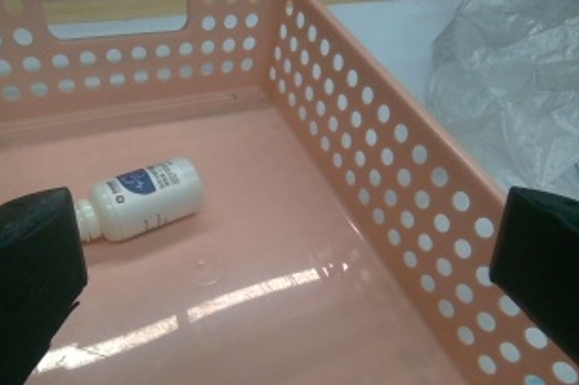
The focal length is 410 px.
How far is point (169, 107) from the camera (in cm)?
28.1
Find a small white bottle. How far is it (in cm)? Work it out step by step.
Pixel: (145, 200)
Edge pixels: (128, 174), (147, 229)
Apparent span = √((147 − 128)² + (229 − 174)²) = 58 px
True span ≈ 2.9 cm
Distance from the camera = focal length × true span / apparent span = 410 × 2.9 / 58 = 20.5 cm
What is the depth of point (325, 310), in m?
0.213
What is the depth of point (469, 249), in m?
0.180
